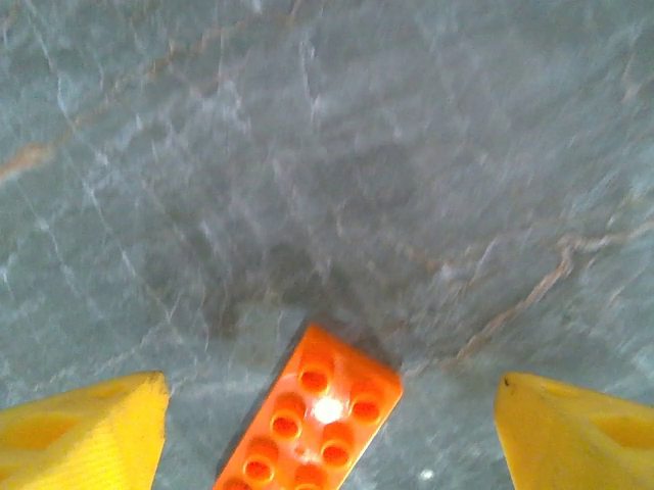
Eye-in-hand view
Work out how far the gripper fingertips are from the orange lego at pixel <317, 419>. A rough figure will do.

roughly 0.02 m

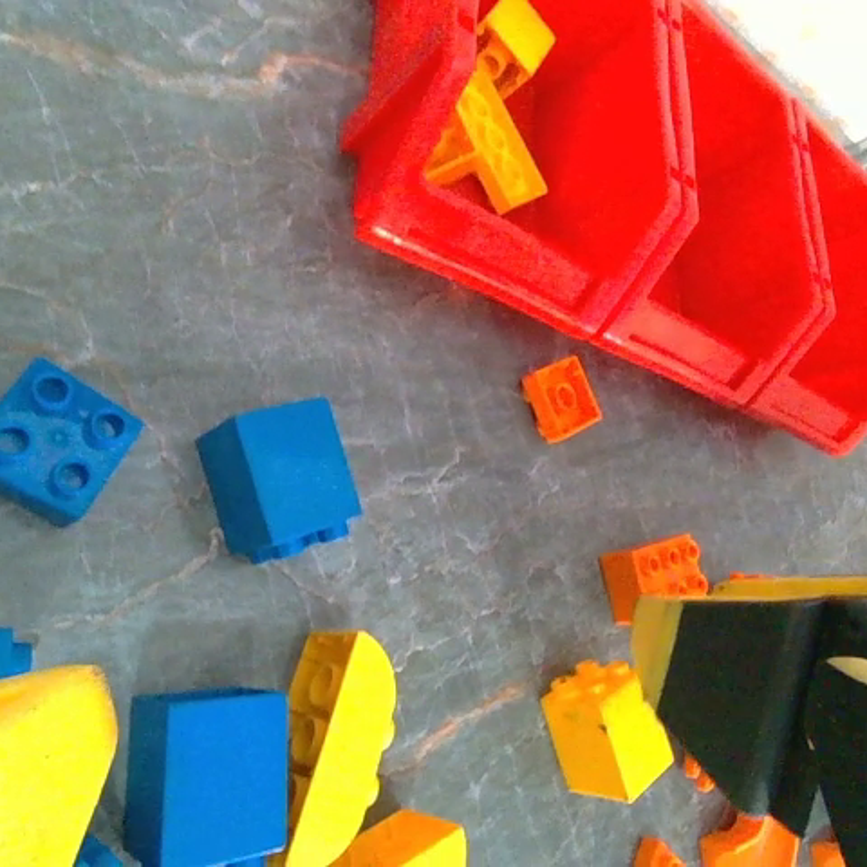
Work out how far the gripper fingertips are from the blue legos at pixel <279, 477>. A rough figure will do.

roughly 0.12 m

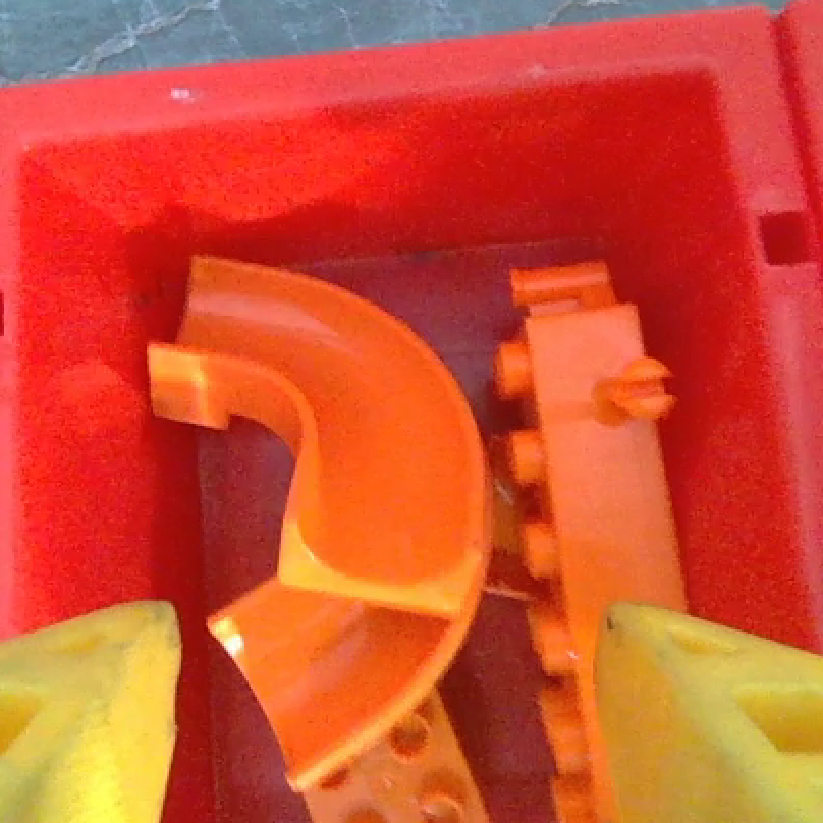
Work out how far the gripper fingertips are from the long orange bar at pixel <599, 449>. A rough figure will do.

roughly 0.06 m

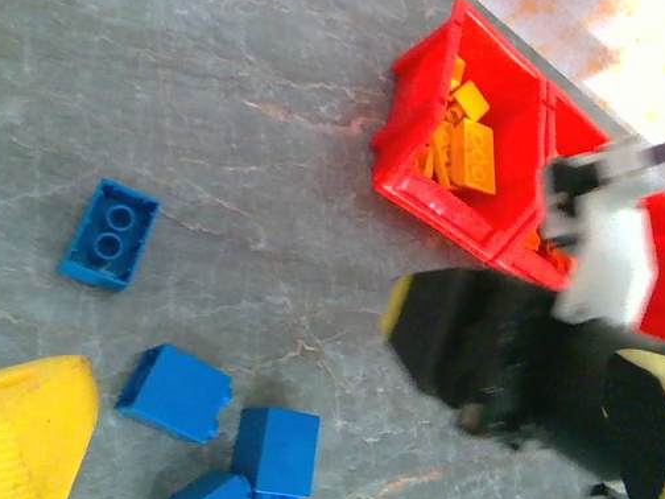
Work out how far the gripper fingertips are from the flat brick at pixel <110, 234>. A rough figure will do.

roughly 0.20 m

